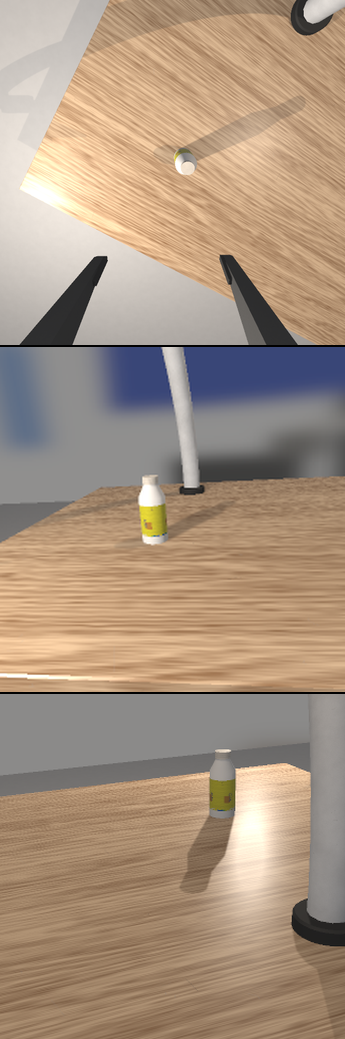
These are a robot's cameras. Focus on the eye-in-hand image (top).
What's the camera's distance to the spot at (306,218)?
61.6 cm
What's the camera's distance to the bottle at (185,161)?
43.4 cm
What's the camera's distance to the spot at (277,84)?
51.2 cm
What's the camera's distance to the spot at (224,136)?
54.3 cm
